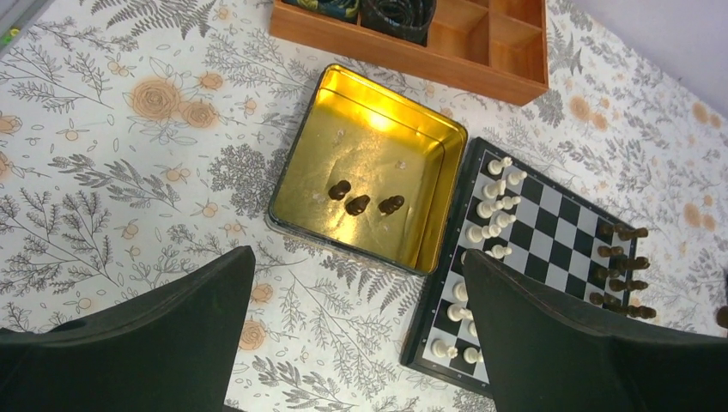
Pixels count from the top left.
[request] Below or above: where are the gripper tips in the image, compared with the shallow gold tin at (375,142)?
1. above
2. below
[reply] 2.
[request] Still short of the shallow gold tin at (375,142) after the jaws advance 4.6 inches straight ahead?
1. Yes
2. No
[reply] 1.
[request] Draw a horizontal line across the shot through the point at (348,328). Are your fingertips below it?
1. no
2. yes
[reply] 1.
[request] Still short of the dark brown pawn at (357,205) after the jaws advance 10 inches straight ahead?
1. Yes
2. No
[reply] 2.
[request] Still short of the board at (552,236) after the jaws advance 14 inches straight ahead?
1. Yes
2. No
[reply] 2.
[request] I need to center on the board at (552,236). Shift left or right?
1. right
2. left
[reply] 1.
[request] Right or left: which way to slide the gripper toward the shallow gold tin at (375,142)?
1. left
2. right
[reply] 2.
